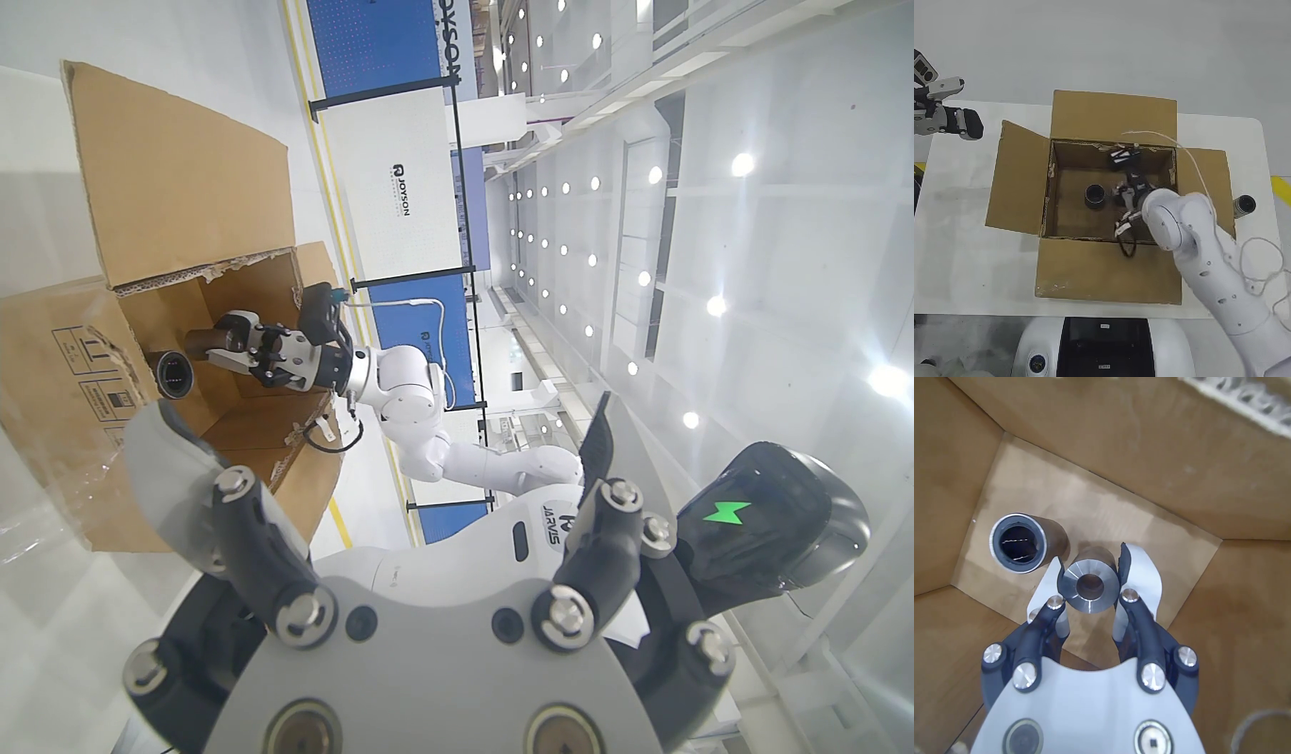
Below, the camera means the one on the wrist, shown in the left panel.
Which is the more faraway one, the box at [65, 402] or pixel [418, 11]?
Pixel [418, 11].

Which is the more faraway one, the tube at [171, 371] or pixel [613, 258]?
Pixel [613, 258].

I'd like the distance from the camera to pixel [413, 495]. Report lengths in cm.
About 410.2 cm.

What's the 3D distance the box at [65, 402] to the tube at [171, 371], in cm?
About 11.9 cm.

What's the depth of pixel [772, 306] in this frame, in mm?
About 4218 mm.

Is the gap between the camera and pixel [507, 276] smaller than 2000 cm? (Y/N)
Y.

